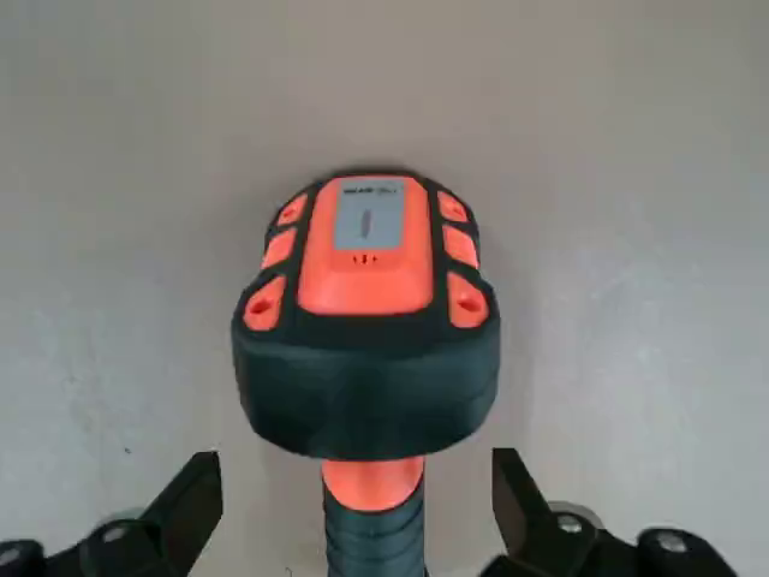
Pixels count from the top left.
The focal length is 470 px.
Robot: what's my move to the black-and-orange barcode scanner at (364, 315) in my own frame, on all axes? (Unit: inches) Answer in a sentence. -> Go 0.1 inches to the right, 2.1 inches up and 1.6 inches back.
